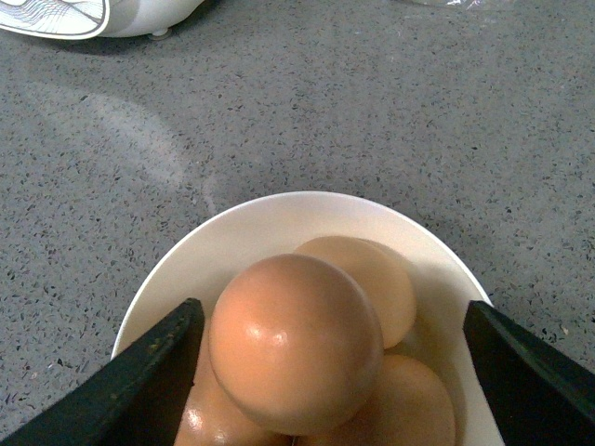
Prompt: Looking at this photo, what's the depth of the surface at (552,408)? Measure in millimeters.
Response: 70 millimeters.

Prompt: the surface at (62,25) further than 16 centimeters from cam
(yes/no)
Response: Yes.

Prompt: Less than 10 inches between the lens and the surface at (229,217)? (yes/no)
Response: Yes.

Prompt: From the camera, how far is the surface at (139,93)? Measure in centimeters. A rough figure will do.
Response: 25 centimeters.

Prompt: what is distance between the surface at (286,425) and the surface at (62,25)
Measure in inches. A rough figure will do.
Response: 11 inches.

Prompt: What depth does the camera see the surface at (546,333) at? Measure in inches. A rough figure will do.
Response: 6 inches.

